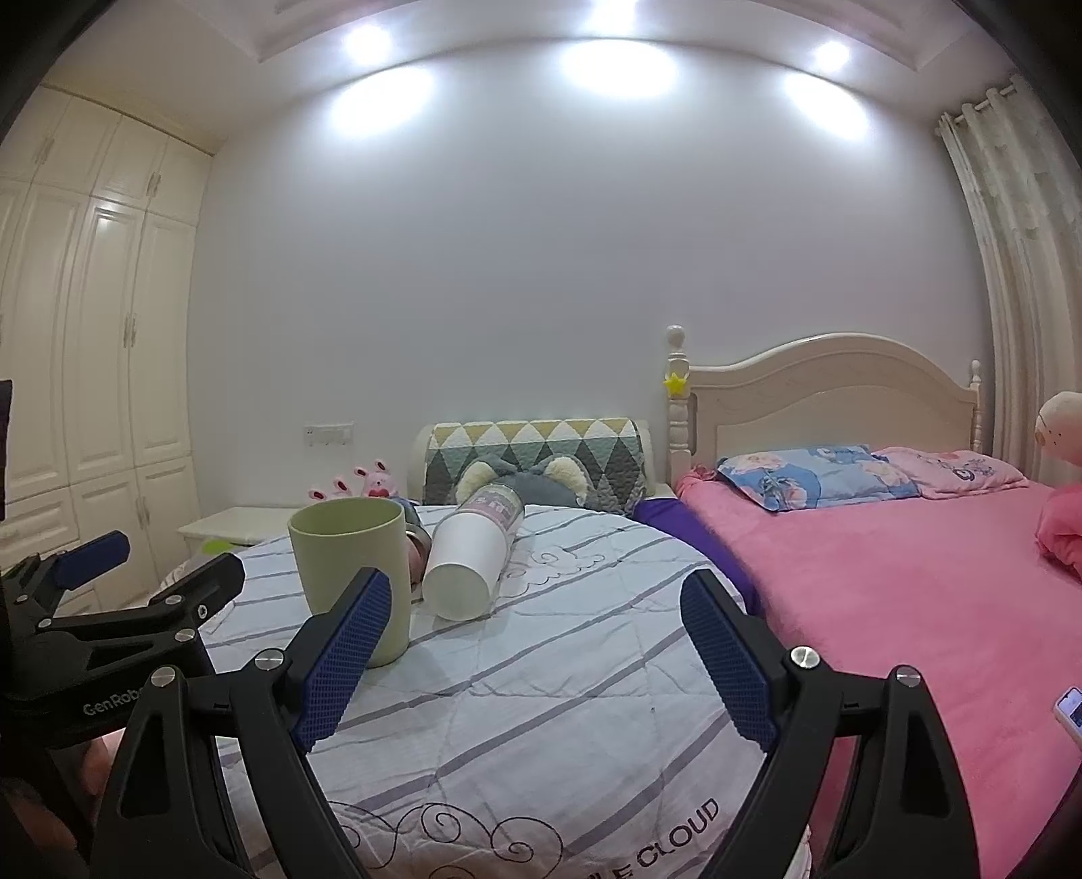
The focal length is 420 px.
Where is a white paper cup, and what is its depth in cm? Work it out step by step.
Position in the image: (467, 560)
Endpoints: (428, 558), (500, 575)
Span in pixels = sqrt((500 - 428)**2 + (575 - 558)**2) = 74 px
Real span ~ 5.7 cm
Distance = focal length * real span / span in pixels = 420 * 5.7 / 74 = 32.4 cm
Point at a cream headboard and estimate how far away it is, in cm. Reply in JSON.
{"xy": [839, 386], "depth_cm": 123.8}
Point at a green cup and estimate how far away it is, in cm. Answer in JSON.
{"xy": [343, 535], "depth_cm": 21.2}
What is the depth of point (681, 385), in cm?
125.5
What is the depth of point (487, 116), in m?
1.208
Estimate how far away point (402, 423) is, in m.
1.458
